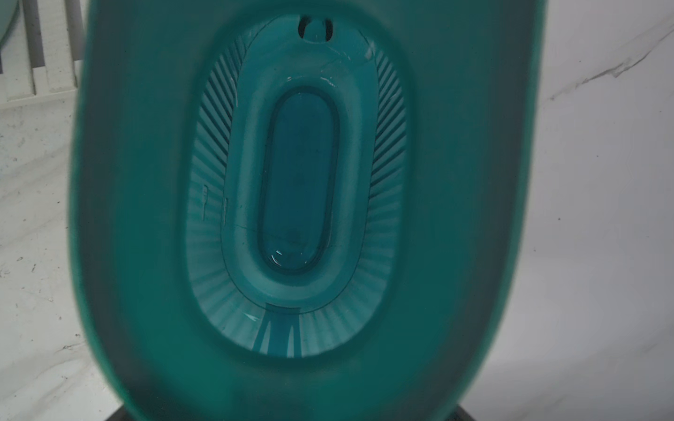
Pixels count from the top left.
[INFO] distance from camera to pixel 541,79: 26.9cm
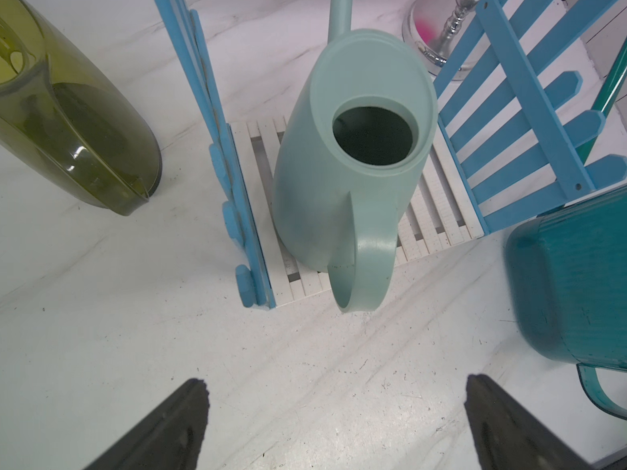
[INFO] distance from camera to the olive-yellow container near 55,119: 18.2cm
